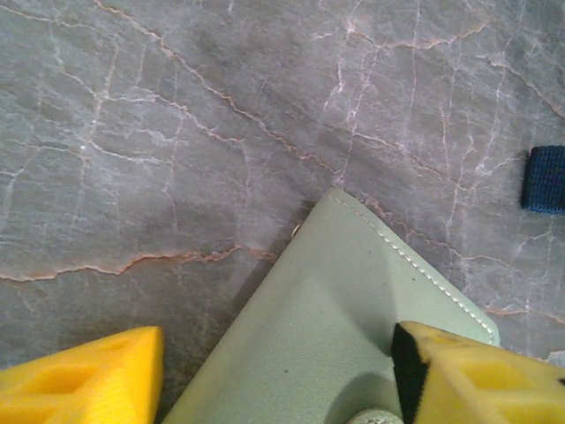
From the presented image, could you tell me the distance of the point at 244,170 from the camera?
4.12 inches

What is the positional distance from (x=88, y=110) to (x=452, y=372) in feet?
0.351

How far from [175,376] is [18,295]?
0.045m

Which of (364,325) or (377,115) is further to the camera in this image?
(377,115)

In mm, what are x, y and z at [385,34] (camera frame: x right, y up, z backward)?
(38, 63, -122)

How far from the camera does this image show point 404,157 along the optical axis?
0.392ft

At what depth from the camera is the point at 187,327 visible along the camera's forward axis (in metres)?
0.097

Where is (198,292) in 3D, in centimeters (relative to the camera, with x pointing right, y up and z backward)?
(-2.3, -2.3, -9.8)

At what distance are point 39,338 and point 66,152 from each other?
4.9 centimetres

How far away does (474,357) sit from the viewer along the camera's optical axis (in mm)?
69

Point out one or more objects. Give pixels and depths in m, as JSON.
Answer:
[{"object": "pale green wallet", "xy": [353, 301], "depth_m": 0.093}]

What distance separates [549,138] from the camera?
0.454 ft

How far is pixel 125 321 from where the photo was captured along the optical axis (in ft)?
0.304

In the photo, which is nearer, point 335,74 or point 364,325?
point 364,325

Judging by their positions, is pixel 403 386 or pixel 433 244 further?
pixel 433 244

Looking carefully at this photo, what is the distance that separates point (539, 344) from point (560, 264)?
32 mm

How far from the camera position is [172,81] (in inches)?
3.99

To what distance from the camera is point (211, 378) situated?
0.275 feet
